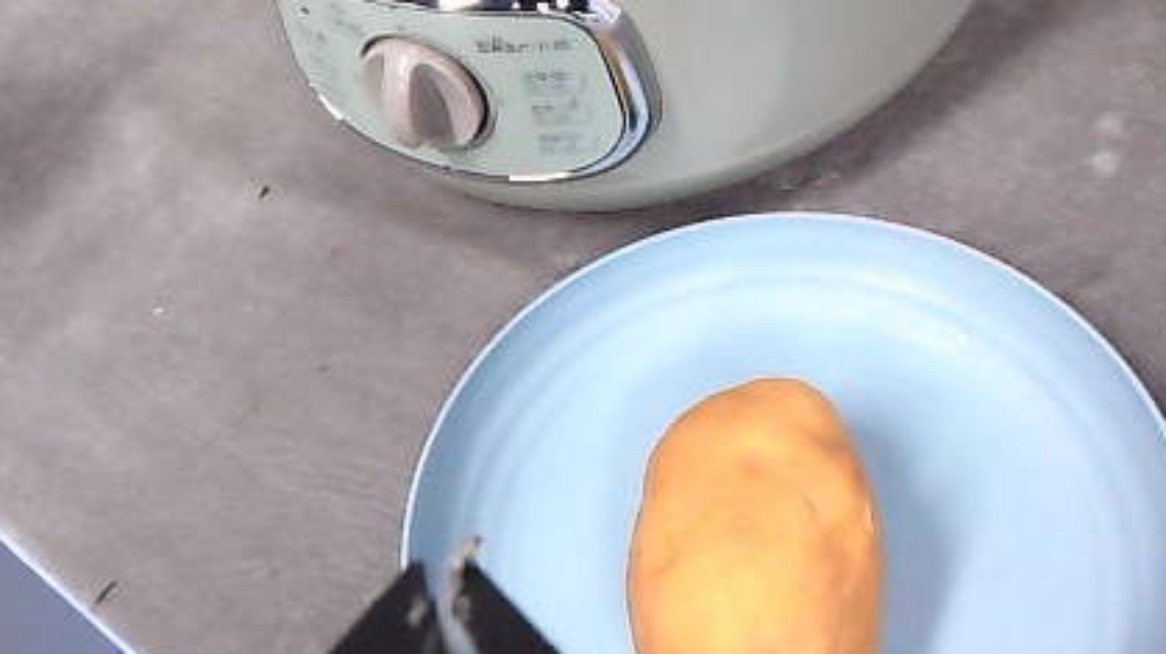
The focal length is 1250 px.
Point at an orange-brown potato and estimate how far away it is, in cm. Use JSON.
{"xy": [758, 557], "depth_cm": 28.8}
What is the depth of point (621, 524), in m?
0.36
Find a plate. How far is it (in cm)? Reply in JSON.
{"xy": [1022, 460], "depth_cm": 33.7}
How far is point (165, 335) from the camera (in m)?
0.45
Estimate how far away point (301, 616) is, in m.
0.38
